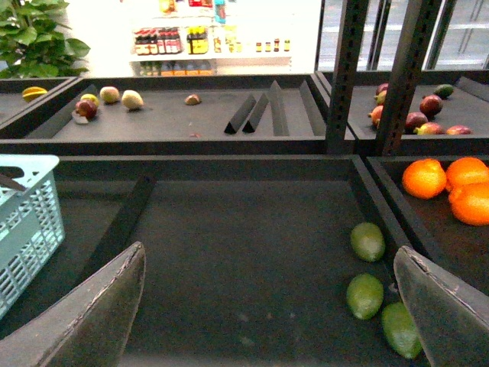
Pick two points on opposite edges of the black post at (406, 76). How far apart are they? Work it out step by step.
Physical span ~ 6.5 cm
Opposite edges: (391, 72), (419, 80)
Apparent span = sqrt((419 - 391)**2 + (80 - 72)**2) = 29 px
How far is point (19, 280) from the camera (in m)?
0.542
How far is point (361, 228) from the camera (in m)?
0.607
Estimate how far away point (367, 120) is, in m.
1.160
